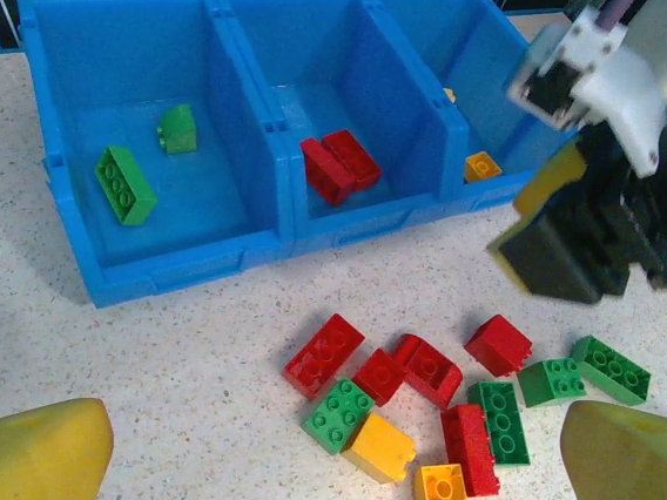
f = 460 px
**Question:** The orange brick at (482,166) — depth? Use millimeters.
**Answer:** 496 mm

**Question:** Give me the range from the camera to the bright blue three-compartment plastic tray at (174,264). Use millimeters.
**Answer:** 328 mm

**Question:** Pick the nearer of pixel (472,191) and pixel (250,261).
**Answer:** Pixel (250,261)

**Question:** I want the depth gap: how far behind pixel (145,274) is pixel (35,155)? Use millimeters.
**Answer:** 88 mm

